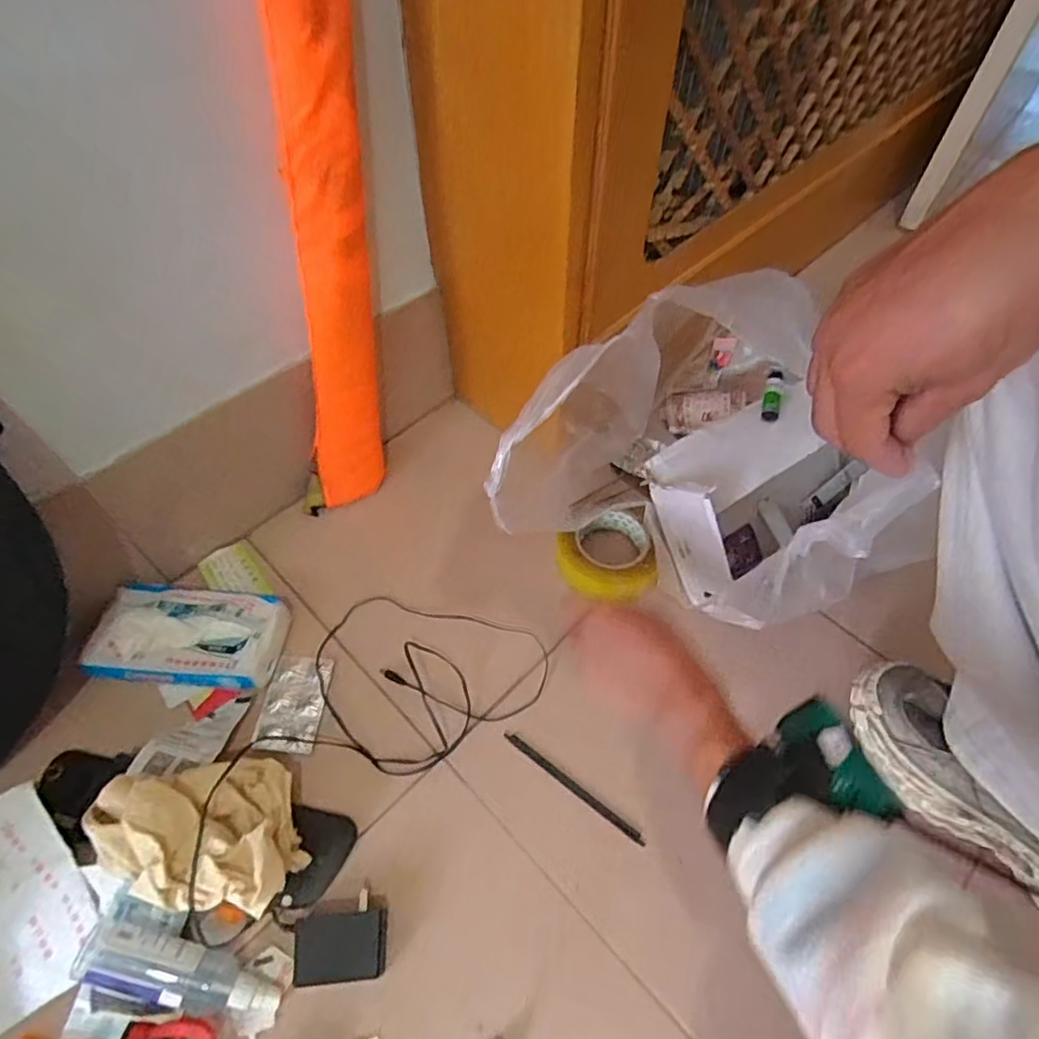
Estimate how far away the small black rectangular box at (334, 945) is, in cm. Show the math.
Edges: (294, 945), (387, 945)
True span across the view ≈ 7.4 cm
Apparent span = 387 - 294 = 93 px
Focal length ≈ 620 px
Distance from the camera = focal length * true span / apparent span = 620 * 7.4 / 93 = 49.3 cm
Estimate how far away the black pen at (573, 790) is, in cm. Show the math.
Edges: (504, 732), (645, 843)
True span across the view ≈ 16.6 cm
Apparent span = sqrt((645 - 504)^2 + (843 - 732)^2) = 179 px
Distance from the camera = focal length * true span / apparent span = 620 * 16.6 / 179 = 57.5 cm
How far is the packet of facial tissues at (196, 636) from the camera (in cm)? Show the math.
Edges: (93, 630), (282, 647)
True span across the view ≈ 19.2 cm
Apparent span = sqrt((282 - 93)^2 + (647 - 630)^2) = 190 px
Distance from the camera = focal length * true span / apparent span = 620 * 19.2 / 190 = 62.7 cm
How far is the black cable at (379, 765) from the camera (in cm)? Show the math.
Edges: (182, 936), (525, 628)
True span across the view ≈ 43.0 cm
Apparent span = sqrt((525 - 182)^2 + (936 - 628)^2) = 461 px
Distance from the camera = focal length * true span / apparent span = 620 * 43.0 / 461 = 57.8 cm
